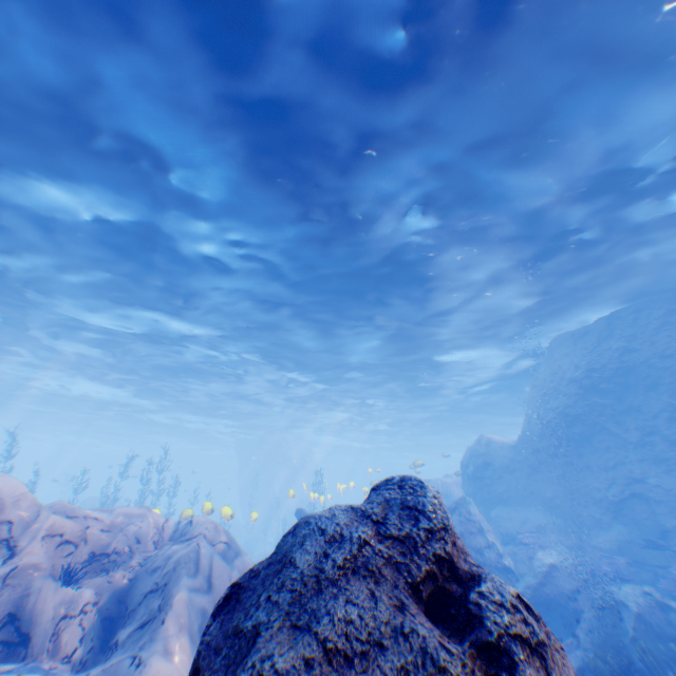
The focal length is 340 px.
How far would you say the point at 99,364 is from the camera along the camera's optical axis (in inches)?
915

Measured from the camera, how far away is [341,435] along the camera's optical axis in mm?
43906

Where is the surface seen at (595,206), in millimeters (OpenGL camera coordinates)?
(7592, 3882, -9977)

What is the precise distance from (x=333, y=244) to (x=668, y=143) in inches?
357

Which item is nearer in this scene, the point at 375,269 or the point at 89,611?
the point at 89,611

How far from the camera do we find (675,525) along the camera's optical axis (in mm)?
12023

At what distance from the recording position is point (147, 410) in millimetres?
34750

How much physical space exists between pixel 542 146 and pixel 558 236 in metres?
3.73

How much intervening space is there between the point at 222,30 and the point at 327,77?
2164mm

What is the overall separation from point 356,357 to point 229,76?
1545 cm

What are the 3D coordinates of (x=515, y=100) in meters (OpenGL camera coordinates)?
(3.94, 5.25, -7.48)

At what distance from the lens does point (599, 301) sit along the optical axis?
14.4m

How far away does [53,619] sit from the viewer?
18.6 ft

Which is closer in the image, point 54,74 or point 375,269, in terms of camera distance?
point 54,74

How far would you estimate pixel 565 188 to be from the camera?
9.46 m

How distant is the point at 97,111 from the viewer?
314 inches

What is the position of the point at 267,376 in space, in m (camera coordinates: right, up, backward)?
(-5.05, -2.77, -24.30)

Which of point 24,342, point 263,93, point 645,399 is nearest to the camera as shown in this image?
point 263,93

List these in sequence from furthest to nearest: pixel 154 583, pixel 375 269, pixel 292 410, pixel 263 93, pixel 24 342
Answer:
pixel 292 410
pixel 24 342
pixel 375 269
pixel 263 93
pixel 154 583

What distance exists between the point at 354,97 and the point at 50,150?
26.5 ft

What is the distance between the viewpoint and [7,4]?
20.6 feet

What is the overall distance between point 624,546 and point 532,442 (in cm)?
482

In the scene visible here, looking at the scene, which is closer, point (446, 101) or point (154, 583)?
point (154, 583)
